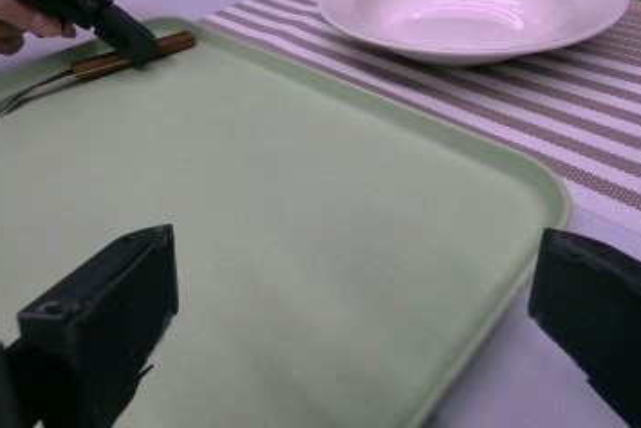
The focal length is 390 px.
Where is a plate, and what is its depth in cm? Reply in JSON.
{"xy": [448, 29], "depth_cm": 30.5}
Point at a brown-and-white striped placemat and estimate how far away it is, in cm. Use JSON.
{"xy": [589, 105], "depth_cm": 23.5}
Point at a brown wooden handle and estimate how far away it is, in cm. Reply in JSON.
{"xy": [94, 67], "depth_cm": 30.6}
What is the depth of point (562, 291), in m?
0.078
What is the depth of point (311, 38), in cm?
33.0
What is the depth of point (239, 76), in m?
0.291
